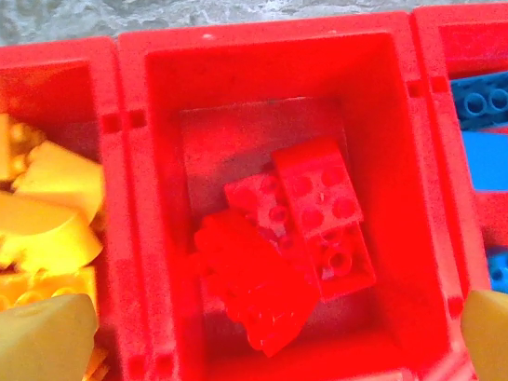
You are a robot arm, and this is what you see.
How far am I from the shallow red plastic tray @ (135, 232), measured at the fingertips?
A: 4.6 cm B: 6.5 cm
B
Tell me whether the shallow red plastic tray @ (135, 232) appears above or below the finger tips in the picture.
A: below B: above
B
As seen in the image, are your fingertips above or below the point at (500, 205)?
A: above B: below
B
